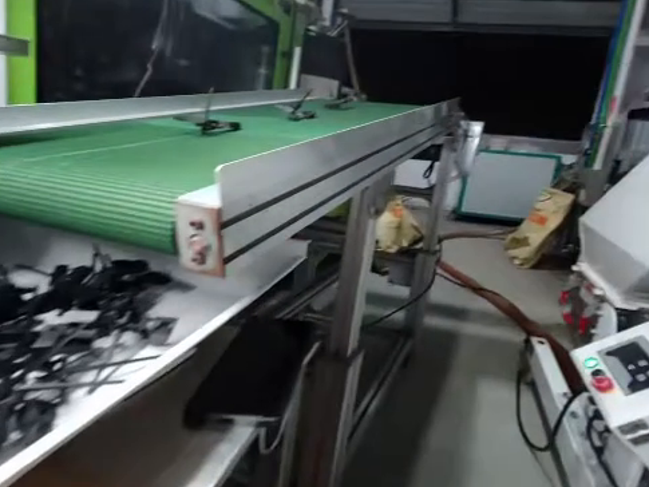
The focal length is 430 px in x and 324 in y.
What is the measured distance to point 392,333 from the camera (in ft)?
4.884

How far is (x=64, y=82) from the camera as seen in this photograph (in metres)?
1.233

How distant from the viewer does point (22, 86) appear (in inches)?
28.30

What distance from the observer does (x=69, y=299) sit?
484 mm

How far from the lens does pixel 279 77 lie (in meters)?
1.506

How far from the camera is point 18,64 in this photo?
2.282 feet

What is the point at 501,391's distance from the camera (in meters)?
1.562
